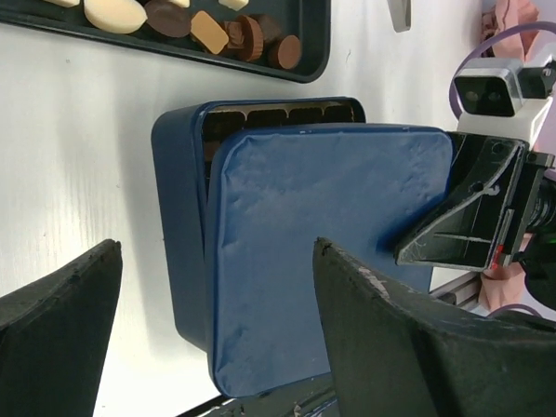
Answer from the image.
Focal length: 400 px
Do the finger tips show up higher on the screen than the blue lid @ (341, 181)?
no
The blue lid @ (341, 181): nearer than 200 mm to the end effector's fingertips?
yes
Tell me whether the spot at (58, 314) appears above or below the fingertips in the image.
below
